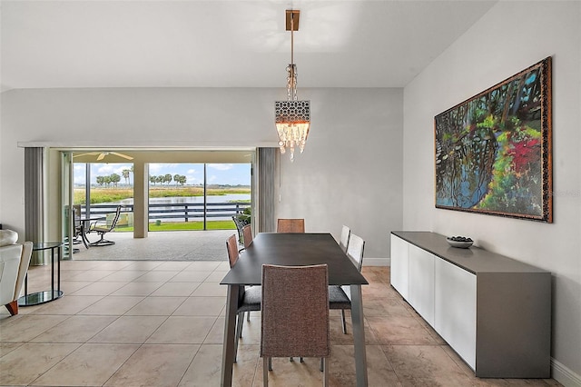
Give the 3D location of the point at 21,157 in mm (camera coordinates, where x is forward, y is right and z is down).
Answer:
(5398, -4725, -629)

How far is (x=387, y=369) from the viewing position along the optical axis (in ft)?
7.47

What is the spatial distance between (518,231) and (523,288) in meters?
0.54

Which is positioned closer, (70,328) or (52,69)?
(70,328)

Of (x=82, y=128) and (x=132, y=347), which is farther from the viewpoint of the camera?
(x=82, y=128)

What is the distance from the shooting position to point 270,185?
532cm

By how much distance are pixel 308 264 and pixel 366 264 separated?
3354mm

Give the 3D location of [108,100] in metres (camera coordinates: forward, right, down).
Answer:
(5.34, -3.16, -1.62)

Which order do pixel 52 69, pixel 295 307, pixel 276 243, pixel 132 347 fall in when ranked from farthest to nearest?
pixel 52 69, pixel 276 243, pixel 132 347, pixel 295 307

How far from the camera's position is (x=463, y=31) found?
3.34 metres

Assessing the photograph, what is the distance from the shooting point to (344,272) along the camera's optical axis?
2.10 m

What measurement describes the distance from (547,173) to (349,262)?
1530 millimetres

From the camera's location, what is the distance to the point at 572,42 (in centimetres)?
202

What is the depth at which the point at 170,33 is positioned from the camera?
3.41m

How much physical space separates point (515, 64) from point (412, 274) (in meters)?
2.18

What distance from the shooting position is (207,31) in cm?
337

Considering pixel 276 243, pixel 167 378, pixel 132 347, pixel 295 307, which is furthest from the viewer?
pixel 276 243

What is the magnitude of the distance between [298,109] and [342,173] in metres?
2.62

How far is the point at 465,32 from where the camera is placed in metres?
3.34

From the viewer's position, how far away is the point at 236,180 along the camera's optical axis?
10805 mm

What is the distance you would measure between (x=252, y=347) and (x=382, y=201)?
11.5 ft

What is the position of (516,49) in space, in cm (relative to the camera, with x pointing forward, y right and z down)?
(254, 186, -119)
